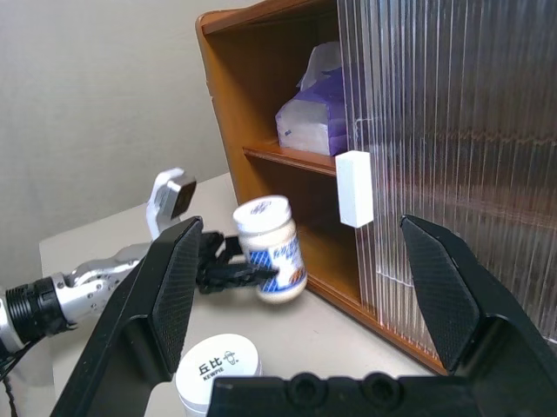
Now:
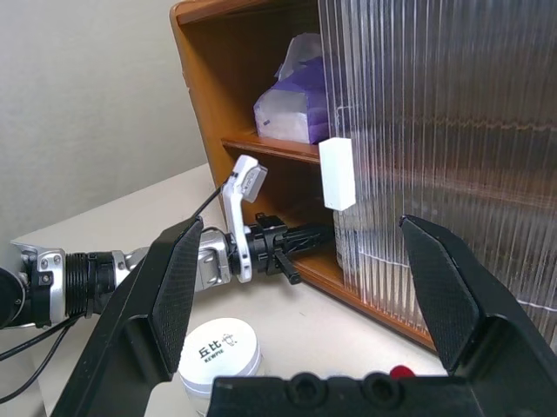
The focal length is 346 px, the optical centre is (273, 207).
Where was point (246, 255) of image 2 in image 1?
moved
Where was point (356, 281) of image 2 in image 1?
[373, 300]
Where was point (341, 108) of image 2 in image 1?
[360, 120]
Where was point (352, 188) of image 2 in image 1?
[370, 205]
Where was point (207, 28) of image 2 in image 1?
[232, 37]
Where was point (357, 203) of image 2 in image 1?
[374, 221]
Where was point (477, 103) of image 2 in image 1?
[506, 119]
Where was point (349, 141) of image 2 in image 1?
[367, 154]
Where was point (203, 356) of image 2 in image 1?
[202, 373]
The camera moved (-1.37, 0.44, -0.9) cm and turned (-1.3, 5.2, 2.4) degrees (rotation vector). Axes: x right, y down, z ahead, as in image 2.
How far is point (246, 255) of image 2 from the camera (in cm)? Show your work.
In image 1: it moved, so can't triangulate
Depth by eye: about 34.3 cm
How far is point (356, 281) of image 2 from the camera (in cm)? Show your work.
In image 1: (373, 300)
Lens distortion: small
Without the rotation = (373, 300) rotated by (1.3, -5.2, -2.4) degrees = (343, 286)
Parallax in x = 343 - 356 = -13 px
Pixels from centre = 343 - 273 = 70 px
Depth = (focal length * move right - pixels from centre * move ahead) / parallax = (346 * (-1.37) - 70 * (-0.9)) / (-13) = (-474.02 - (-63)) / (-13) = -411.02 / (-13) = 31.6 cm
